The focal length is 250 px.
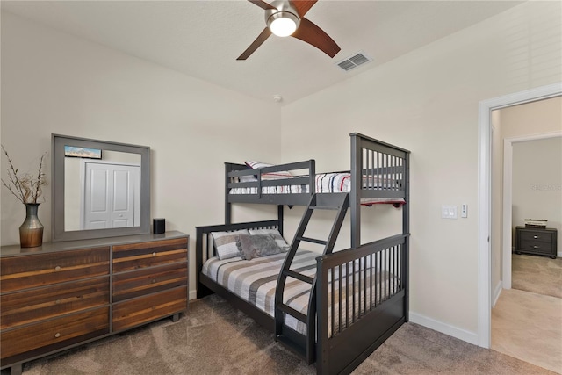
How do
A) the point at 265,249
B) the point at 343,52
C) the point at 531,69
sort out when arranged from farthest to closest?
1. the point at 265,249
2. the point at 343,52
3. the point at 531,69

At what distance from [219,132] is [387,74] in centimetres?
221

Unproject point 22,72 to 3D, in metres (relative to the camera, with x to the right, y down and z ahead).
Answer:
(-2.25, -1.00, 2.17)

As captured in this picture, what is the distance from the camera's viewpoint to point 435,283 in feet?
8.05

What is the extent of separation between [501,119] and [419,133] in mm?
2052

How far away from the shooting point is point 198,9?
2.04m

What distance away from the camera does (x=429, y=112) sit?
2.52m

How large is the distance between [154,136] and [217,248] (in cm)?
150

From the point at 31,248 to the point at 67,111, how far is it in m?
1.26

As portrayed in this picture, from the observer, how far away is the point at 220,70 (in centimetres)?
304

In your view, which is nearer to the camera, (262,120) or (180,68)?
(180,68)

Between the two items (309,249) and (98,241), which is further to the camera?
(309,249)

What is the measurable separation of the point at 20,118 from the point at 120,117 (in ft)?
2.48

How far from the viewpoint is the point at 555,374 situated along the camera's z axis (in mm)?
1798

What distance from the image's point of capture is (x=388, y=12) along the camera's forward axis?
2078 millimetres

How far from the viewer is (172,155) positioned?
3.02 m

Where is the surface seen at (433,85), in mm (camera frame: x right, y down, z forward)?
(1523, -1018, 2494)

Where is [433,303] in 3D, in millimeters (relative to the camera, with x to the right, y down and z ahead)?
(1501, 1142, 2457)

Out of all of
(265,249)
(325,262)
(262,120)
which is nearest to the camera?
(325,262)

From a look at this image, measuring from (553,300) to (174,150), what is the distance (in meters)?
4.86

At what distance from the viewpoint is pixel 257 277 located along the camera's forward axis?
2361 millimetres

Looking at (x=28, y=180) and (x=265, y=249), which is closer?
(x=28, y=180)

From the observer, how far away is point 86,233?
7.87 ft
